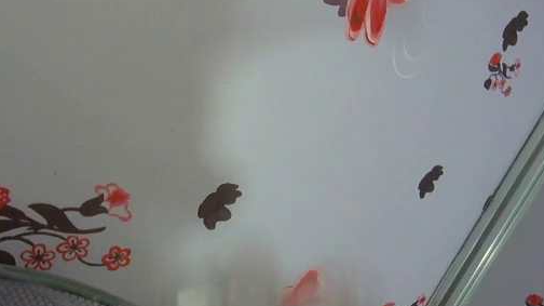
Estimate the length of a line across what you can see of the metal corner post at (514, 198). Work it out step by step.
Physical size ~ 4.6 cm
Endpoints: (498, 188), (528, 206)
Size in pixels = sqrt((528 - 498)**2 + (206 - 188)**2) = 35 px
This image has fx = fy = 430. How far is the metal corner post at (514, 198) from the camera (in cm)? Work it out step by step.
Distance = focal length * physical size / size in pixels = 430 * 4.6 / 35 = 56.5 cm
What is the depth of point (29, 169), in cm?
25.6
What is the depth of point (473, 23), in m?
0.403
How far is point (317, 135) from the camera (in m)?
0.365
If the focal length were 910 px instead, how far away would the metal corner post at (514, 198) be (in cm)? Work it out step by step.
Distance = focal length * physical size / size in pixels = 910 * 4.6 / 35 = 119.6 cm
